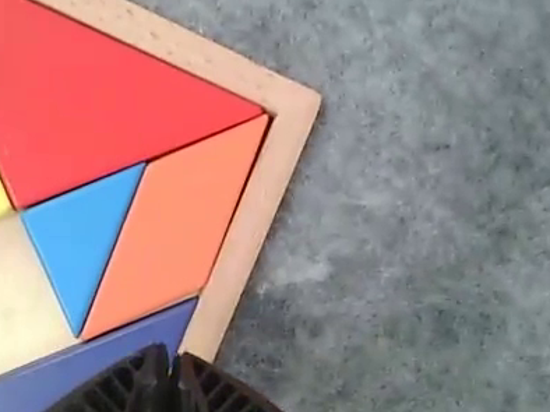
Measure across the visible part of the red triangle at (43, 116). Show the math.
Actual size ≈ 4.6 cm
Edge pixels: (8, 192), (86, 25)
Size in the image = √((86 - 8)² + (192 - 25)²) = 184 px
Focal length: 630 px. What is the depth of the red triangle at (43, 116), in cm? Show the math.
Depth = focal length · actual size / size in the image = 630 · 4.6 / 184 = 15.8 cm
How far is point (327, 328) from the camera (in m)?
0.176
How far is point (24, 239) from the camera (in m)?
0.163
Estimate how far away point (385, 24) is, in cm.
18.0
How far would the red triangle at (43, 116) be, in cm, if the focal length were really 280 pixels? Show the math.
Depth = focal length · actual size / size in the image = 280 · 4.6 / 184 = 7.0 cm
